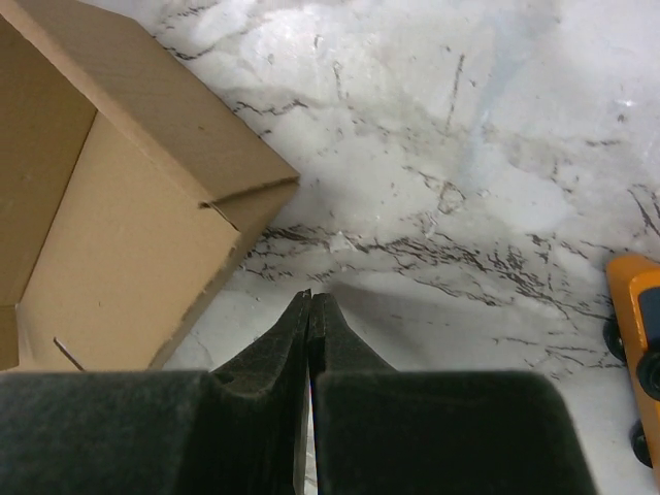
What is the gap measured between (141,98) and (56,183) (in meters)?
0.106

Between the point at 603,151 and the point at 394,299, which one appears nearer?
the point at 603,151

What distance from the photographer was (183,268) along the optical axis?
0.182m

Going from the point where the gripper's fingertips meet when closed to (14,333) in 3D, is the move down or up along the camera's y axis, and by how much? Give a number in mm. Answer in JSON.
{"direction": "down", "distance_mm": 32}

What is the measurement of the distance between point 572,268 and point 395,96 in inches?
3.08

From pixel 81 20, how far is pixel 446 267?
0.467 ft

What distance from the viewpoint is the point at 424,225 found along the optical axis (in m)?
0.139

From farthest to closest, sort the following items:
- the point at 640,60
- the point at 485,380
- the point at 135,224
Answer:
the point at 135,224 > the point at 640,60 > the point at 485,380

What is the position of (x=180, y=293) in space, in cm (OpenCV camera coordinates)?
(-7.0, 2.0, 18.7)

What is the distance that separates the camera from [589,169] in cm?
11.7

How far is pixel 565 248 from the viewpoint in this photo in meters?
0.126

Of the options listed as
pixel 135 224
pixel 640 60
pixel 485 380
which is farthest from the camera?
pixel 135 224

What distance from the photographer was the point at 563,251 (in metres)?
0.126

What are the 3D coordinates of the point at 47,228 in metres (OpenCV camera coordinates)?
(-0.146, -0.011, 0.206)

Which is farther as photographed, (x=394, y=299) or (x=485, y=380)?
(x=394, y=299)

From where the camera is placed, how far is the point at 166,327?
7.72 inches

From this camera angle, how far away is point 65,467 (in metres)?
0.029

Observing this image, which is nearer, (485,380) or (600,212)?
(485,380)

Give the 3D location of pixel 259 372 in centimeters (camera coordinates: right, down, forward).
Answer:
(-1.4, 2.3, 7.6)

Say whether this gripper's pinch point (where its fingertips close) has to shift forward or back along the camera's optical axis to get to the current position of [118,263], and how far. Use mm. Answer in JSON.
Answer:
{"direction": "forward", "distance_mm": 47}

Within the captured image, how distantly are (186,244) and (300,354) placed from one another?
0.105 metres

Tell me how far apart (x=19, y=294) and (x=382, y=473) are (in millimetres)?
270

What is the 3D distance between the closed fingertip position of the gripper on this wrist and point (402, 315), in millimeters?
34

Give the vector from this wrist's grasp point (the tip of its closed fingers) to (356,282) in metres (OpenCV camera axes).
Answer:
(0.016, -0.006, 0.006)

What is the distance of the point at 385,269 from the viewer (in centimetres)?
14.9

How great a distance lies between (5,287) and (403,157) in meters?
0.222

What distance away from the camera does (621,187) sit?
0.116 meters
